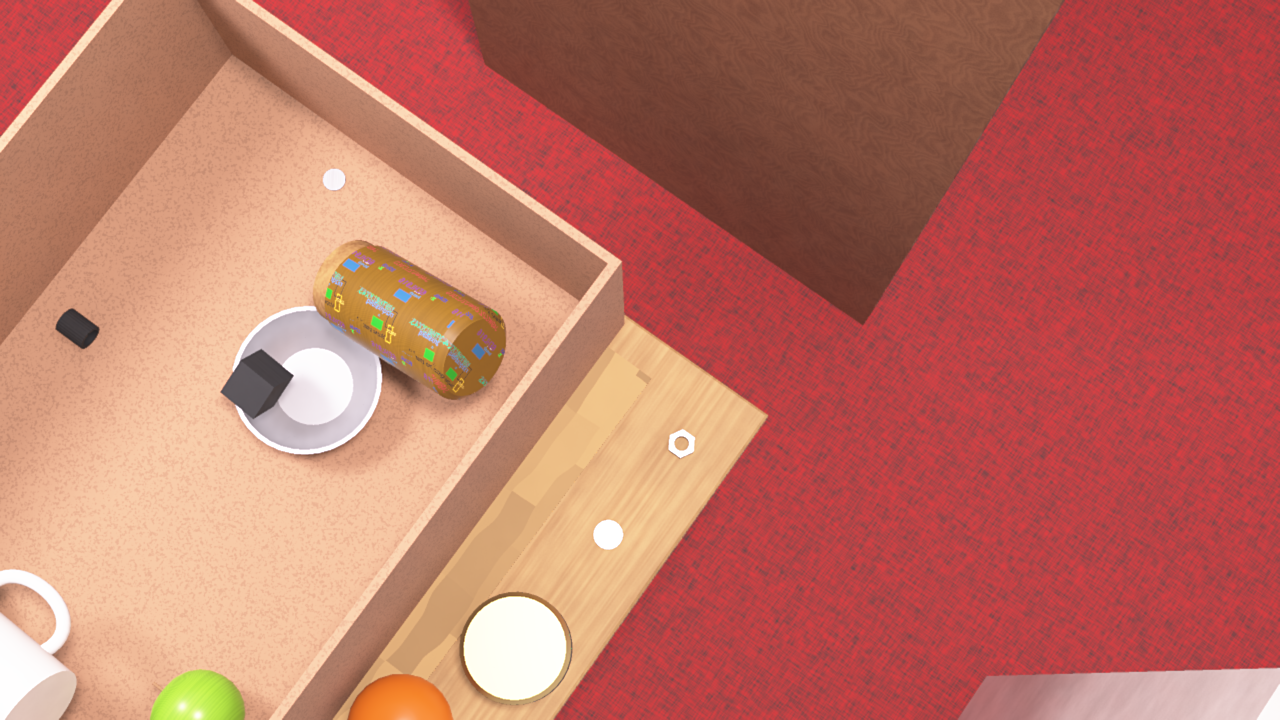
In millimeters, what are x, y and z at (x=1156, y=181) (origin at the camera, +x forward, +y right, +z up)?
(2224, 627, 217)

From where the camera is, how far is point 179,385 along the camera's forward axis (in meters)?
1.458

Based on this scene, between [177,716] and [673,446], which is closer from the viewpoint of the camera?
[177,716]

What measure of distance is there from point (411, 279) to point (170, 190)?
265mm

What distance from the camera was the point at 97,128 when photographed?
1.374 m

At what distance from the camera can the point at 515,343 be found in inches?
57.61

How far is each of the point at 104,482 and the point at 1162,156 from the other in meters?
1.361

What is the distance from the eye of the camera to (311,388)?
145.3 centimetres

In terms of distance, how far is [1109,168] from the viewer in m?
2.227

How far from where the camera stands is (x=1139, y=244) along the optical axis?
2210 mm

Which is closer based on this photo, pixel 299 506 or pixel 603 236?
pixel 299 506

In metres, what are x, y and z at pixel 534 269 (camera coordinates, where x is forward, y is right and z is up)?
(1.474, -0.085, 0.073)

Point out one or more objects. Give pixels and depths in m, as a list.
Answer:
- coin (608,534): 1.438 m

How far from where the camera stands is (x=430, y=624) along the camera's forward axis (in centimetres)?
142.6

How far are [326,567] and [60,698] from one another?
223 mm

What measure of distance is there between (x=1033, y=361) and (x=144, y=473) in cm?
113.8

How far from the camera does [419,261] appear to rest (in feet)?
4.839

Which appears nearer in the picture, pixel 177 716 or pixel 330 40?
pixel 177 716
